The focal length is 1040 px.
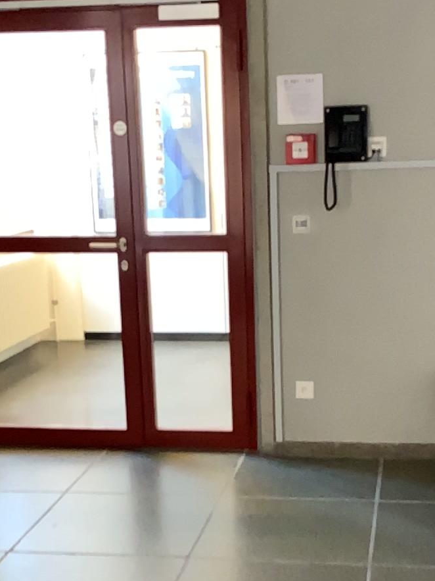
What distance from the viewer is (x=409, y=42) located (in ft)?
15.5

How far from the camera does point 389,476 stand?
186 inches

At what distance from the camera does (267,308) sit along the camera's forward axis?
4.97 meters

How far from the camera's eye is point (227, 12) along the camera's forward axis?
4869mm

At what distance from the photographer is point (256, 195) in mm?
4939

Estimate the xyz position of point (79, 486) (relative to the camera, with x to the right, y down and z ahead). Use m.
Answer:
(-0.63, 0.89, 4.70)

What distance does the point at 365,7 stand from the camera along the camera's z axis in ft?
15.6

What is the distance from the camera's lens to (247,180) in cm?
494

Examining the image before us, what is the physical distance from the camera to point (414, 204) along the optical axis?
4842 millimetres

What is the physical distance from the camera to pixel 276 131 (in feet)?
16.1
